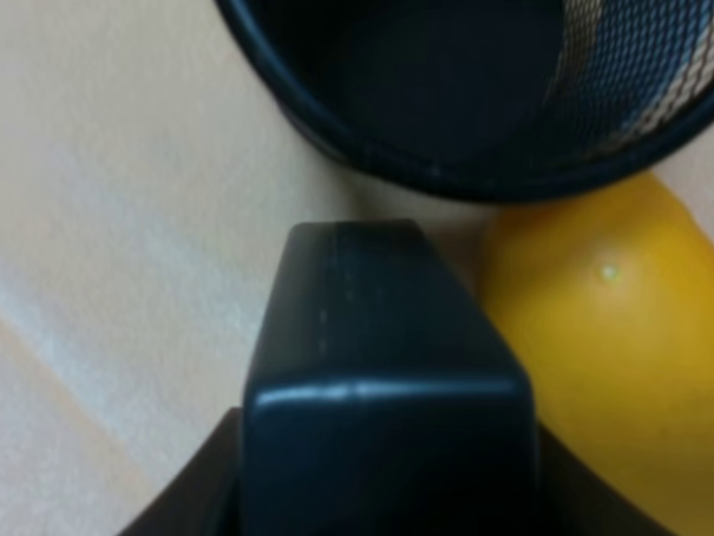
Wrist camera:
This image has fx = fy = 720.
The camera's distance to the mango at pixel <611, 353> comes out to 14.4 cm.
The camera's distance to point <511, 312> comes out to 15.3 cm.
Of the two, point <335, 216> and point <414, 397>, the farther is point <335, 216>.
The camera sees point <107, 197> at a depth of 19.3 cm.
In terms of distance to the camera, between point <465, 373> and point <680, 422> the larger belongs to point <680, 422>.
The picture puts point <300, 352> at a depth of 8.9 cm.
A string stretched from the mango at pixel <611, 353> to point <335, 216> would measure 8.4 cm.
